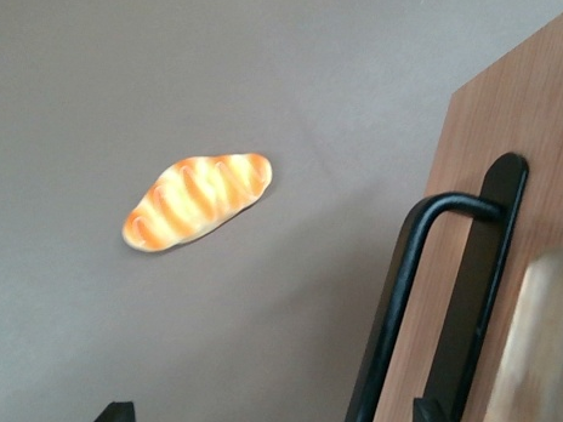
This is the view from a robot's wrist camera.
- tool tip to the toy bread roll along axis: 22.9cm
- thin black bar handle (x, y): [399, 301]
